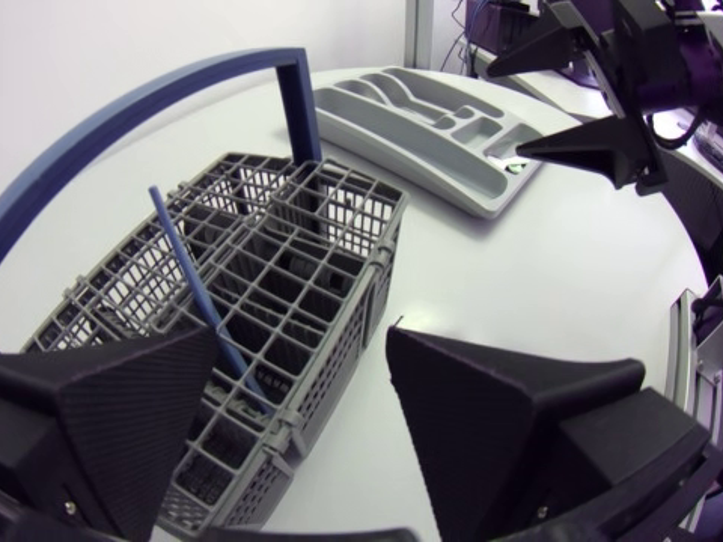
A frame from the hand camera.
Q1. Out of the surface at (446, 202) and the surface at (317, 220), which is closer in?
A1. The surface at (317, 220), by the look of it.

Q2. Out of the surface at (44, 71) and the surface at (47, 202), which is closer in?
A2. The surface at (47, 202), by the look of it.

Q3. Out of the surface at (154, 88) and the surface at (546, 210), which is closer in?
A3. The surface at (154, 88), by the look of it.

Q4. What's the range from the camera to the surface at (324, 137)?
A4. Somewhere near 19.1 inches.

